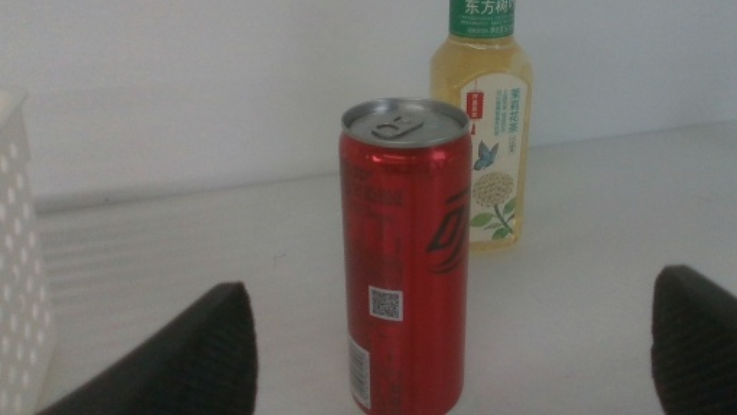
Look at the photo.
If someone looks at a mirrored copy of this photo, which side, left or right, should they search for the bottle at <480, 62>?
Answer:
left
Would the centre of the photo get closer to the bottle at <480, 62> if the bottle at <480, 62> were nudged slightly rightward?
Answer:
no
